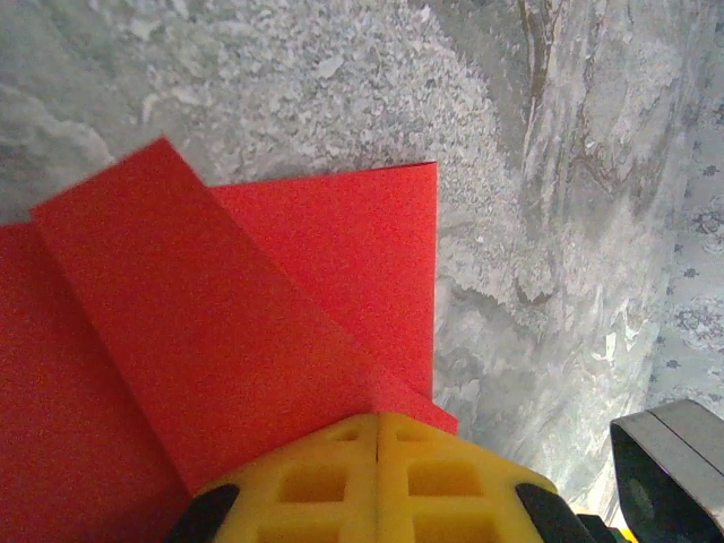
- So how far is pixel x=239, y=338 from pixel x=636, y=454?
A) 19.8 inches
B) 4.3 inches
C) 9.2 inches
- B
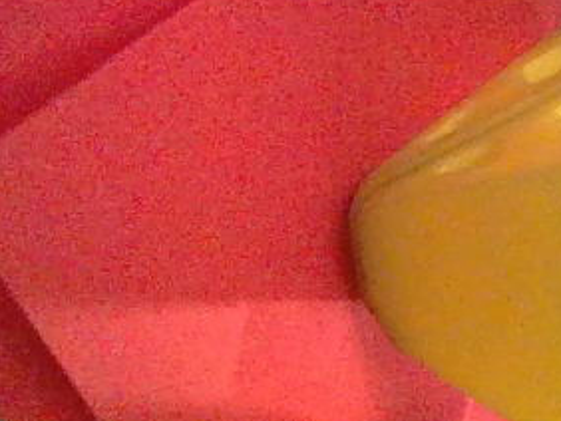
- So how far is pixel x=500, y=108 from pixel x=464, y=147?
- 0.4 inches
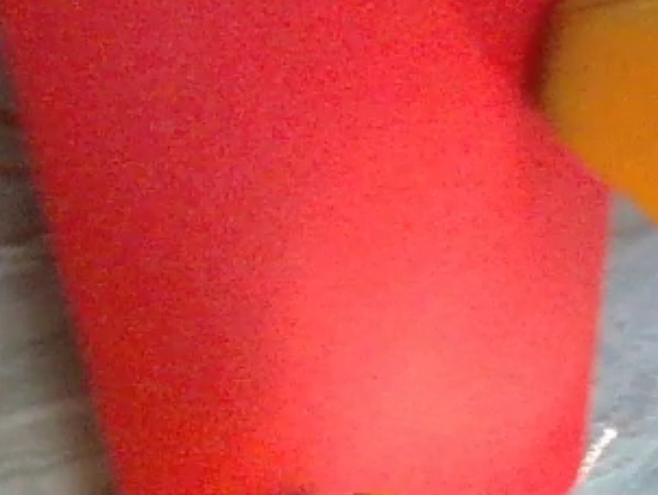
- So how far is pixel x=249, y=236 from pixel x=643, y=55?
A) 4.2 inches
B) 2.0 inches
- B
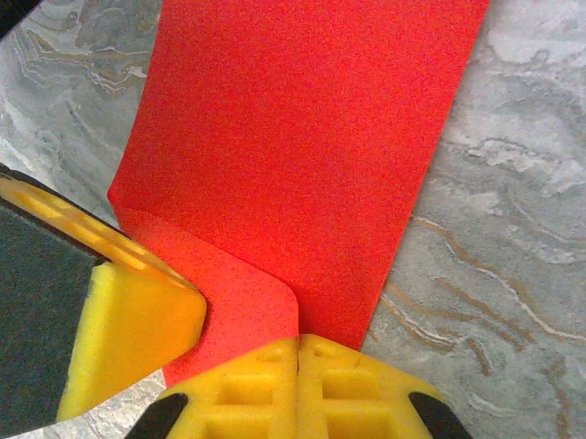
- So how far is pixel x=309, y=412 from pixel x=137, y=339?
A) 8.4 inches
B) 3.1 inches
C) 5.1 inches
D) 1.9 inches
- D
